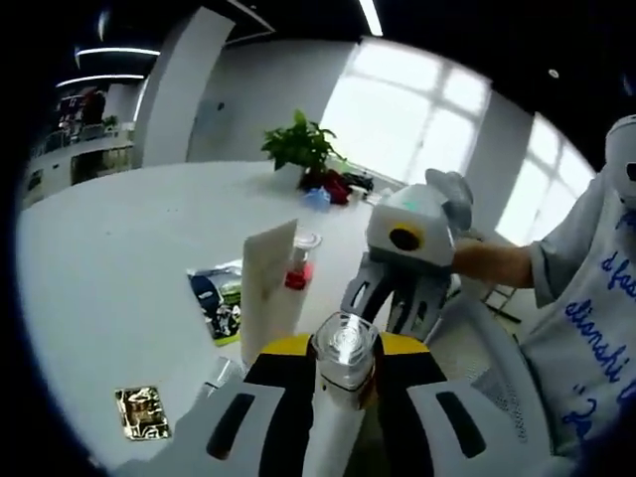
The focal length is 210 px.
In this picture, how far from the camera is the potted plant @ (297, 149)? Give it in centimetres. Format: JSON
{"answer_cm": 84.7}
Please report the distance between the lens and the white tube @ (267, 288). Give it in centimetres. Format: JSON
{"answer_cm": 14.1}
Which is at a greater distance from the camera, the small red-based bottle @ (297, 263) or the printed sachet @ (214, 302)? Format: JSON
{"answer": "printed sachet"}
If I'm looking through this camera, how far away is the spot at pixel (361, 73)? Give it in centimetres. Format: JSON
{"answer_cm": 183.1}
